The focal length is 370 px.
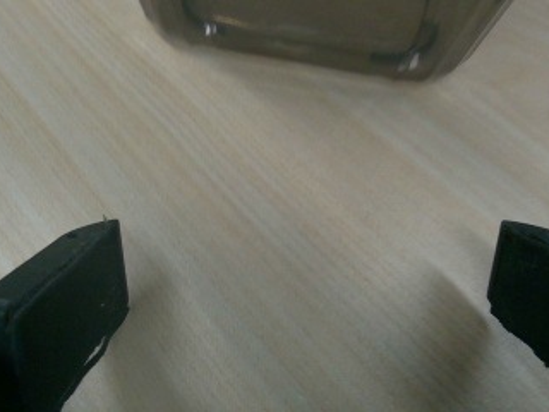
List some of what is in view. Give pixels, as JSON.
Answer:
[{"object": "clear bin", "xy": [321, 26]}]

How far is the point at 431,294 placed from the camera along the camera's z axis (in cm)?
10.2

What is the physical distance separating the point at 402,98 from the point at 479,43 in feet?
0.150

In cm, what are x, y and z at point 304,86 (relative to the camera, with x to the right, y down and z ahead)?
(1.1, -4.3, 13.6)

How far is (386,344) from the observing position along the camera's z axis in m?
0.096

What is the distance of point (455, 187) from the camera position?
0.118 meters

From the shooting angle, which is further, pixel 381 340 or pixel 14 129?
pixel 14 129

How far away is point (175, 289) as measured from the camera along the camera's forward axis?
10.1 centimetres

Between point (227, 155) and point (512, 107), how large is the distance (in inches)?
4.07

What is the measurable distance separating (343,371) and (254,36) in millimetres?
112

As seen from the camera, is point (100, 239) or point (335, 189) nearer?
point (100, 239)

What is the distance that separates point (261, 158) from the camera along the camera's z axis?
0.121 meters

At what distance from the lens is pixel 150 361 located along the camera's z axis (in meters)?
0.092

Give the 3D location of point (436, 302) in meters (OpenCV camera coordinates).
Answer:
(0.044, 0.026, 0.101)

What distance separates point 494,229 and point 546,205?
0.021m

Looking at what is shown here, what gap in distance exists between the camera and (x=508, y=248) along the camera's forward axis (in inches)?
3.05

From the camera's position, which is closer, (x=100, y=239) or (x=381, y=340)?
(x=100, y=239)

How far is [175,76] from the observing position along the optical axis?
136 millimetres
